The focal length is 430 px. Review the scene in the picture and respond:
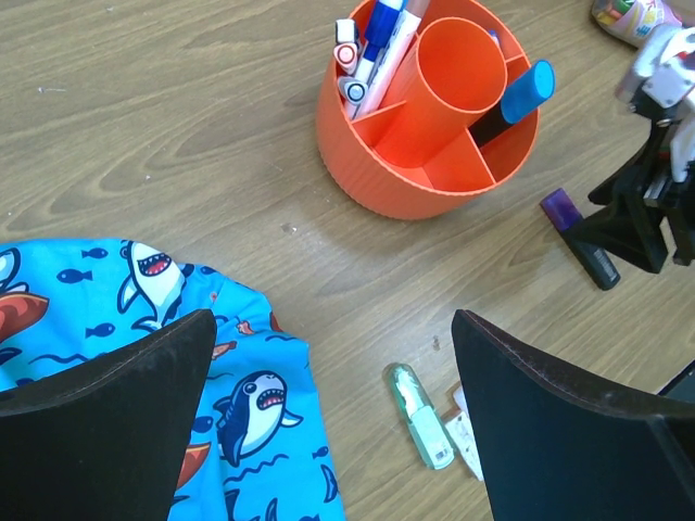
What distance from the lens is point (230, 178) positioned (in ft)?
1.074

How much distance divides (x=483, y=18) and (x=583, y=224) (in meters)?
0.183

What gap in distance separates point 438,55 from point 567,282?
0.796 feet

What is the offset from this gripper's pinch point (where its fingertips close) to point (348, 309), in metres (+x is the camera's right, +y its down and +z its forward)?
(0.005, 0.016, 0.188)

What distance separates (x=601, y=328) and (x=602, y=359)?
0.029 meters

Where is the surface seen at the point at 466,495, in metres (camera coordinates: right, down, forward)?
(0.094, 0.187, 0.342)

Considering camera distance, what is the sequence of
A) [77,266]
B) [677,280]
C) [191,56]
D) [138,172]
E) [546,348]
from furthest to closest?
1. [677,280]
2. [546,348]
3. [191,56]
4. [138,172]
5. [77,266]

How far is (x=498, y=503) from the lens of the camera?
0.106 m

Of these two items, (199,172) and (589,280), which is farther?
(589,280)

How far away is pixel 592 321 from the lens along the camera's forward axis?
0.399m

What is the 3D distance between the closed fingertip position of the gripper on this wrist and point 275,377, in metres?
0.163

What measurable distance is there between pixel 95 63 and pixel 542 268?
0.406 m

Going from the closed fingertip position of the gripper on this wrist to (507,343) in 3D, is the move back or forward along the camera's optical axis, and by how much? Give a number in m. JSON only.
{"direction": "back", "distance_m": 0.041}

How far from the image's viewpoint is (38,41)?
30.4 centimetres

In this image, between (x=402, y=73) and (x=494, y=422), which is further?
(x=402, y=73)

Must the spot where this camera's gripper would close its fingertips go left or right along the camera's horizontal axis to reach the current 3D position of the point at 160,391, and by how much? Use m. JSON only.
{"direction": "left", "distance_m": 0.042}

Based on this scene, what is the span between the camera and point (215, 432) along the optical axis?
257mm

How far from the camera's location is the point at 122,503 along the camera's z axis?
9.1 cm

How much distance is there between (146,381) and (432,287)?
0.285m

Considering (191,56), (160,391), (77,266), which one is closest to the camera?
(160,391)

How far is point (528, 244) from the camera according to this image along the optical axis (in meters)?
0.392

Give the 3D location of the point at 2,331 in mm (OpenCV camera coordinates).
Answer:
(-180, 34, 218)

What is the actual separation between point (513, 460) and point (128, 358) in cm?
9.2

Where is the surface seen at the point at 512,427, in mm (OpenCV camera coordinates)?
(37, 37, 97)

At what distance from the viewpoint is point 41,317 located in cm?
23.8

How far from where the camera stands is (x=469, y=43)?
271mm
